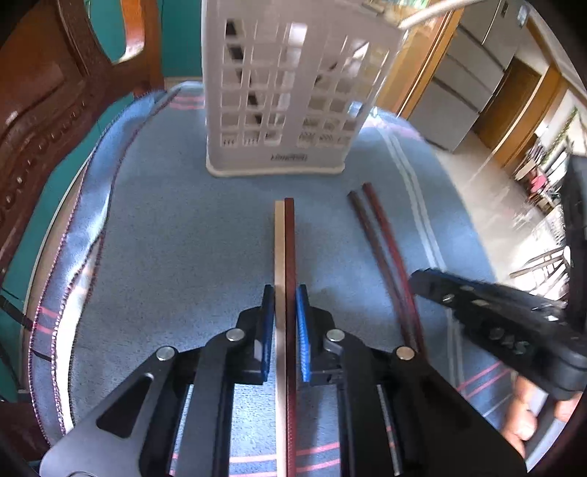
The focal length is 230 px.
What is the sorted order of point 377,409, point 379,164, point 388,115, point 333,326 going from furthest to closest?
point 388,115, point 379,164, point 333,326, point 377,409

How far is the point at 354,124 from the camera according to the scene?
0.17 m

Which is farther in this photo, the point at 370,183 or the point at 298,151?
the point at 370,183

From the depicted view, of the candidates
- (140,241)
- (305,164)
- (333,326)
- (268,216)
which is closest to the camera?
(333,326)

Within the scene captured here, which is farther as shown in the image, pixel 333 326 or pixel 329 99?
pixel 329 99

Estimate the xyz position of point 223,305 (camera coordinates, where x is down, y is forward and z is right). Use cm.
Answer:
(4.1, 12.8, -4.2)

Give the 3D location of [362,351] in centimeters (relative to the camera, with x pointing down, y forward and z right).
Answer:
(3.9, 6.9, 2.4)

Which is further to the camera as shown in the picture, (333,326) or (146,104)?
(146,104)

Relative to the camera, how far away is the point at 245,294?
136 millimetres

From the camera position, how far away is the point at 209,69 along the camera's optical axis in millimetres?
105

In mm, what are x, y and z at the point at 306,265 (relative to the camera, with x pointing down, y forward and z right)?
(19, 157, 9)

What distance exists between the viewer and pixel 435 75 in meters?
0.97

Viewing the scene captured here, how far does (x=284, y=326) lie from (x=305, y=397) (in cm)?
4.8

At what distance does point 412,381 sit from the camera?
53mm

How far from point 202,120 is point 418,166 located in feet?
0.87

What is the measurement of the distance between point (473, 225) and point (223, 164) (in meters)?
0.29

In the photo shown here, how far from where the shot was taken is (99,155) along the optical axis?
14.3 cm

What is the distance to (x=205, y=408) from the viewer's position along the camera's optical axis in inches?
1.72

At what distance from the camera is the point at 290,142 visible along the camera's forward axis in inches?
6.90

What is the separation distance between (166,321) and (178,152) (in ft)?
0.49

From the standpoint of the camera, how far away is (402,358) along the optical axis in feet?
0.21

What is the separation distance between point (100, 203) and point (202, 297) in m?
0.12
